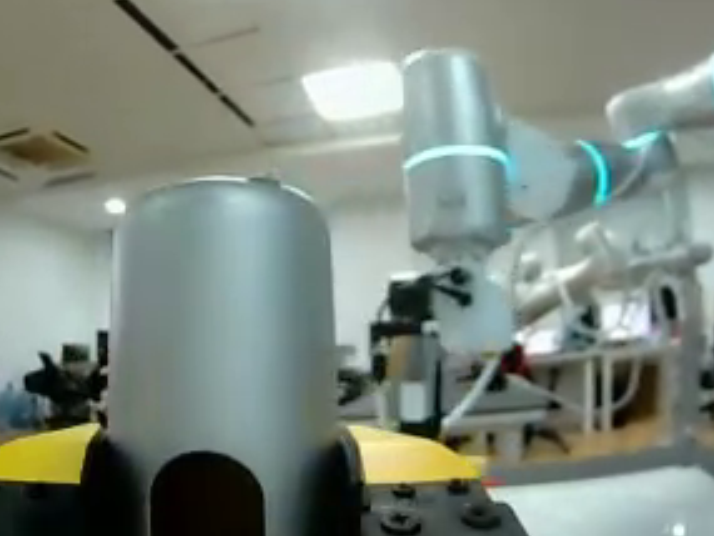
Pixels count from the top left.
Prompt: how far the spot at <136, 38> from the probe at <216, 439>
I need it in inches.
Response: 119.9 in

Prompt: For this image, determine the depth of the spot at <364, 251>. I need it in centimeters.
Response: 506.8 cm

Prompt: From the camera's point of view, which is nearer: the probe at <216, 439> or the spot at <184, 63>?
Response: the probe at <216, 439>

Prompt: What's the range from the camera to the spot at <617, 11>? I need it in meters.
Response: 2.622 m

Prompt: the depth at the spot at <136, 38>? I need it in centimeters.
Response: 257.1 cm

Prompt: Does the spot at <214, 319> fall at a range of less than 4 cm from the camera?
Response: no

